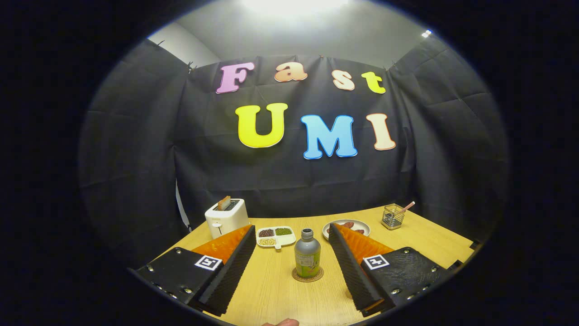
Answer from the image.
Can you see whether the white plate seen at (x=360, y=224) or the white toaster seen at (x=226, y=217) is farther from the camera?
white plate
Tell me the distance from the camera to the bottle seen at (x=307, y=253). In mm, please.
254
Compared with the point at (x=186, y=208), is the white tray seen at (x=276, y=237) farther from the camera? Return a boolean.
False
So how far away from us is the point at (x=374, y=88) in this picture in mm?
915
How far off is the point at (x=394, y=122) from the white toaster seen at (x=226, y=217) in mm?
1284
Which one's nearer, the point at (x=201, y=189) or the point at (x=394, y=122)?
point at (x=201, y=189)
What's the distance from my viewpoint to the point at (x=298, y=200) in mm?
825
